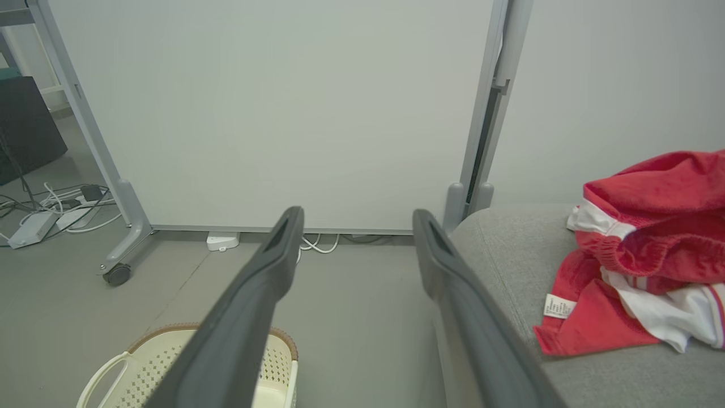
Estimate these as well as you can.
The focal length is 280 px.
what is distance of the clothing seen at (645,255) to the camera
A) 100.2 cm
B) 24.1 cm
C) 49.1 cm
B) 24.1 cm
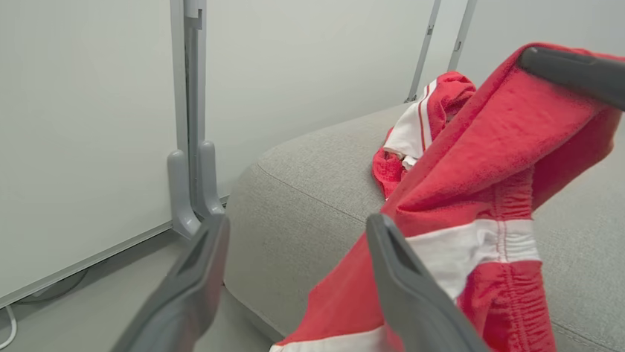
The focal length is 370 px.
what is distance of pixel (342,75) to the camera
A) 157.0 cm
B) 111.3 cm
B) 111.3 cm
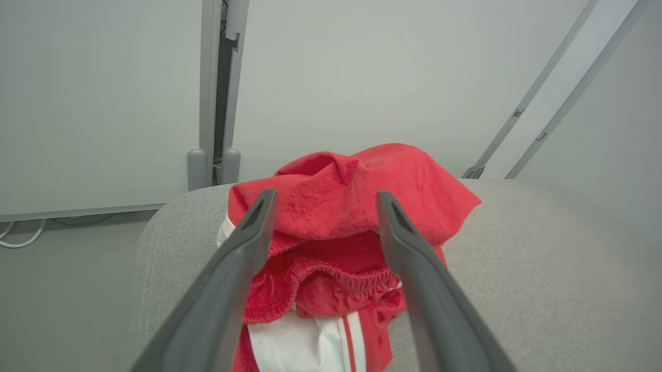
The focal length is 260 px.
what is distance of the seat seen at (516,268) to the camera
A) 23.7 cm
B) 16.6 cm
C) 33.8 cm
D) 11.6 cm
C) 33.8 cm
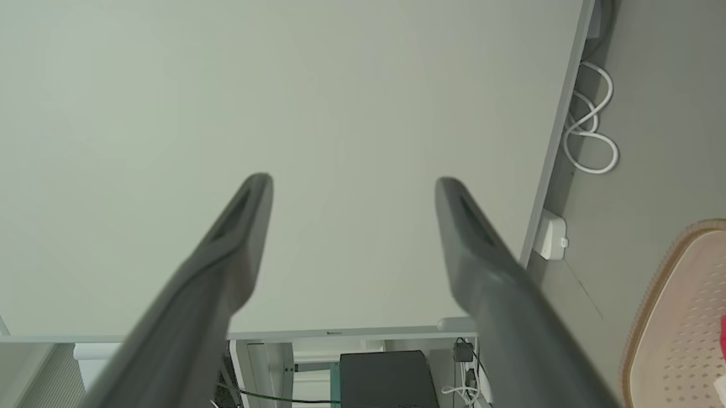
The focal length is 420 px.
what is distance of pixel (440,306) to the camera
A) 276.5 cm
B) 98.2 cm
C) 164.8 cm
B) 98.2 cm
